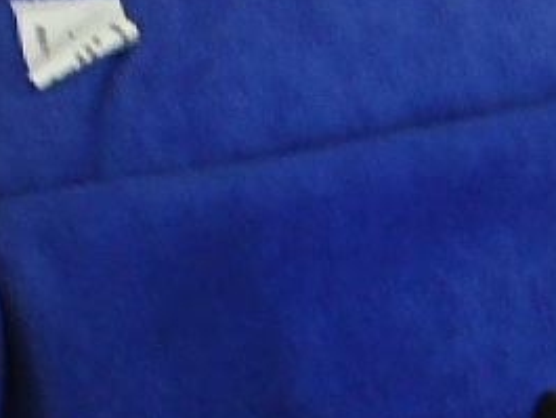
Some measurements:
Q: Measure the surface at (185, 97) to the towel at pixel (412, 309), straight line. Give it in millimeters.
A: 73
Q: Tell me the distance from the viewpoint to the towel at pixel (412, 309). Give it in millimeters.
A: 246
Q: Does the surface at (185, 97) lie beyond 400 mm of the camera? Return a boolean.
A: False
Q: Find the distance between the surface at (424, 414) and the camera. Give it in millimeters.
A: 238
